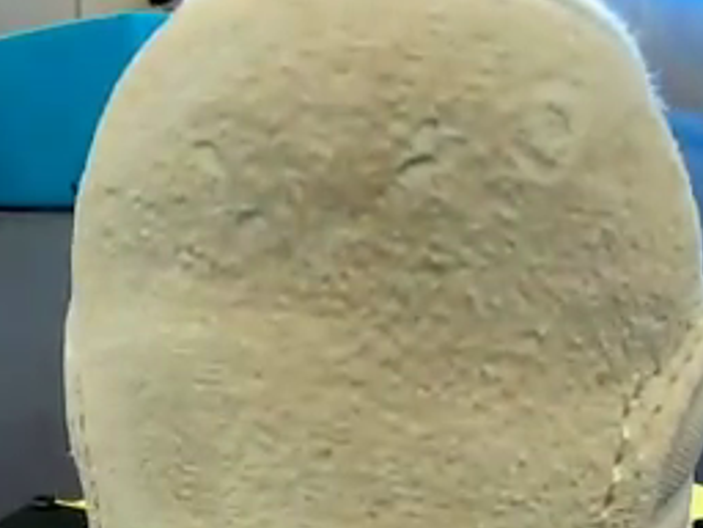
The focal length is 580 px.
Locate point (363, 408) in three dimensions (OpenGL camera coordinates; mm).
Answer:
(1, -12, -48)

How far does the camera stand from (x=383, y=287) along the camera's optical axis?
0.048 m

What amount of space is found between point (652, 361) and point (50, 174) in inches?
17.73

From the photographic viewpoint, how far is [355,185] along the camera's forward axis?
0.047 m

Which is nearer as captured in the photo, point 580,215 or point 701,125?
point 580,215

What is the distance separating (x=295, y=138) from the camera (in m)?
0.048

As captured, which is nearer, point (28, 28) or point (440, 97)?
point (440, 97)

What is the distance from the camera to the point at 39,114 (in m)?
0.388

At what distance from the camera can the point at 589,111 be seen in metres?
0.046

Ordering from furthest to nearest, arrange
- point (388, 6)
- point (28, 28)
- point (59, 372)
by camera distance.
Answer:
point (28, 28) > point (59, 372) > point (388, 6)

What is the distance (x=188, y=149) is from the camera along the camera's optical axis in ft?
0.164

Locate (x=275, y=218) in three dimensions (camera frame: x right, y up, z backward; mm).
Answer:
(-6, 4, -49)

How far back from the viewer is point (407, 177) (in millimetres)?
47

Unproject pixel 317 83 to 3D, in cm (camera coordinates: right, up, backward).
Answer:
(-0.3, 1.5, -4.7)

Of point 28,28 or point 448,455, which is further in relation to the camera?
point 28,28

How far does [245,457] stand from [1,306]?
10.82 inches

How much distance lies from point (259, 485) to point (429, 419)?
16mm

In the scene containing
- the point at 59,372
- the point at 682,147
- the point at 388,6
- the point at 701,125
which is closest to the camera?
the point at 388,6

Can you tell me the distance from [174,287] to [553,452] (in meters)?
0.037

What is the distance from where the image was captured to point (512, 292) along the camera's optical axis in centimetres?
4.7

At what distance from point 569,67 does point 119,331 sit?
0.048 metres

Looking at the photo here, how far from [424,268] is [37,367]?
216mm

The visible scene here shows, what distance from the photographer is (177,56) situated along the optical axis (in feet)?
0.165
